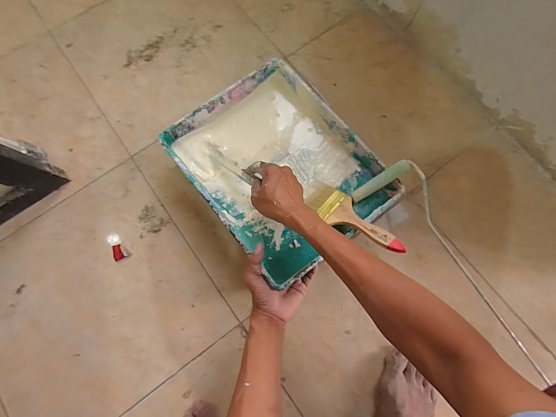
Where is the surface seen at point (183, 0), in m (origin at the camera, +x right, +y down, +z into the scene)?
(-0.221, -0.483, 0.652)

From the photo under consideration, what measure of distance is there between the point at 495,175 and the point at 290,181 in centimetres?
42.7

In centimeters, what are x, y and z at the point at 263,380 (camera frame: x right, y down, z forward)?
(-1.7, 21.0, 34.3)

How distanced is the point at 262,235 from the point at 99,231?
326 millimetres

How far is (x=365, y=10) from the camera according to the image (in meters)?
0.630

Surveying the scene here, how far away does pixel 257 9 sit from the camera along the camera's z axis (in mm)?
648

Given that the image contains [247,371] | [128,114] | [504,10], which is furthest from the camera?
[128,114]

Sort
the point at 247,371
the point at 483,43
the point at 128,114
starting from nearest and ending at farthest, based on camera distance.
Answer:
the point at 247,371, the point at 483,43, the point at 128,114

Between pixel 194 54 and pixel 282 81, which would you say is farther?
pixel 194 54

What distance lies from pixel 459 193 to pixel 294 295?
0.373 m

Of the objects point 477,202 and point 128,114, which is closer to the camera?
point 477,202

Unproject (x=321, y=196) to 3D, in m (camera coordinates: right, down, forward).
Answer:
(0.075, -0.021, 0.483)

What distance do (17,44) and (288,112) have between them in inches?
25.61

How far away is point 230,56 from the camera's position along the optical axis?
2.050 ft

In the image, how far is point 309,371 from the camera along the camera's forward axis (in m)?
0.483

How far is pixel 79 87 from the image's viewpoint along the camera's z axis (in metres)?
0.610

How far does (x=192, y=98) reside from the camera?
0.607m

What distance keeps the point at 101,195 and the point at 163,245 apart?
0.164 m

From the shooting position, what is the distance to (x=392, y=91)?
0.582 meters

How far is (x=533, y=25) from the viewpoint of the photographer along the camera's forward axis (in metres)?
0.425

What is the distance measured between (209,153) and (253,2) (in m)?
0.401

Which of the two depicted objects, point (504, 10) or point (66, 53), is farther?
point (66, 53)

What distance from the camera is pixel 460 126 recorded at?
1.864ft
